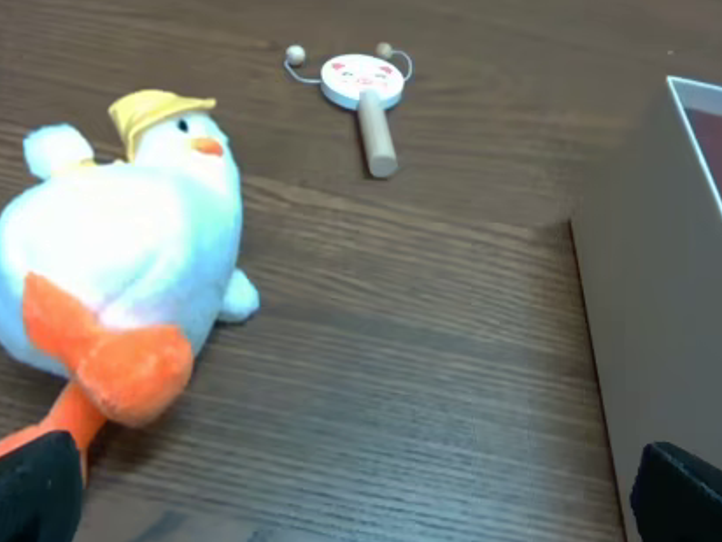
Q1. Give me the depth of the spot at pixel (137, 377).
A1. Around 6.2 in

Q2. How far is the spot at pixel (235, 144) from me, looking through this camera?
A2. Around 11.9 in

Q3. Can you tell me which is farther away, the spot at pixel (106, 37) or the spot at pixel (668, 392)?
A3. The spot at pixel (106, 37)

